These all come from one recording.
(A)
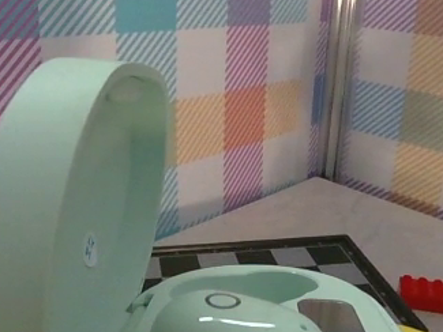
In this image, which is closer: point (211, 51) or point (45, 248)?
Point (45, 248) is closest.
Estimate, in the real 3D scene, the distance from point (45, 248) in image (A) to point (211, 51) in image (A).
About 67.0 cm, straight-line.
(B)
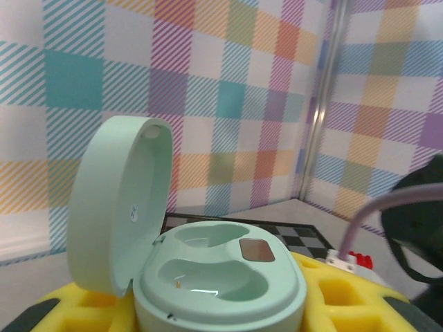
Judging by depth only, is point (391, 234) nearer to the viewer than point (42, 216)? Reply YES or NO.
YES
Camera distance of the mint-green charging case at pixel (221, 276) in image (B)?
Depth: 6.8 cm.
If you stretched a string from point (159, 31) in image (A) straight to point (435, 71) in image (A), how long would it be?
Estimated: 43.3 cm.
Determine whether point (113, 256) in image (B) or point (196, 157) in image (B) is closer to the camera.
Point (113, 256) in image (B).
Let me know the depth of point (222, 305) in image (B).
I'd say 5.4 cm.
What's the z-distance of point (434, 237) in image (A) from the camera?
The camera is 70.9 cm from point (434, 237) in image (A).
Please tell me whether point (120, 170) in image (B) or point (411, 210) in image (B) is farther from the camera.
Point (411, 210) in image (B) is further away.
